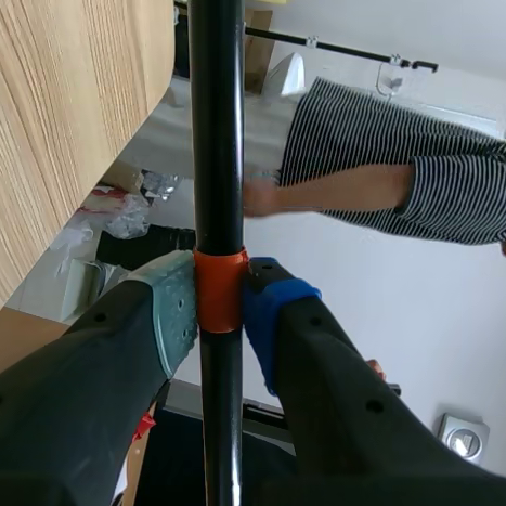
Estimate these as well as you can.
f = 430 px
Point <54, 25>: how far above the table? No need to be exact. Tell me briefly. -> It's 0 cm up.
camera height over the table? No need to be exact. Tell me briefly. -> The camera is at 17 cm.
